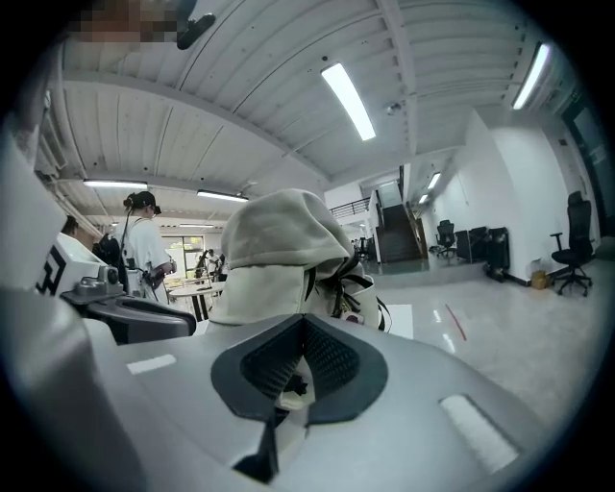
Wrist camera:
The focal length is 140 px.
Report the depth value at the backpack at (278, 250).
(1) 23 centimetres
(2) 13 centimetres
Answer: 1
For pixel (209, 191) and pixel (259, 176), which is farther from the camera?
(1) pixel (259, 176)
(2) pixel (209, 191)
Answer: 1
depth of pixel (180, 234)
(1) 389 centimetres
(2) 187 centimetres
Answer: 1
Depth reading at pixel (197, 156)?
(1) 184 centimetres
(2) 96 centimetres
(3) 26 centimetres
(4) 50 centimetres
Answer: 1
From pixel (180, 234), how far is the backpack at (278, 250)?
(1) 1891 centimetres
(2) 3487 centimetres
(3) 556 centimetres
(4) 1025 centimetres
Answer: 3
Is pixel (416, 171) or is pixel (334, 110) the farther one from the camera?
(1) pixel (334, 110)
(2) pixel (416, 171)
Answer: 2
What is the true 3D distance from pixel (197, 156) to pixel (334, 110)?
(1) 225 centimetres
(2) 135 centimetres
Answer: 1
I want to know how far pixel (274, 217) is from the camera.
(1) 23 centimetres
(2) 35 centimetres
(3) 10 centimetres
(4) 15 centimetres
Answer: 1
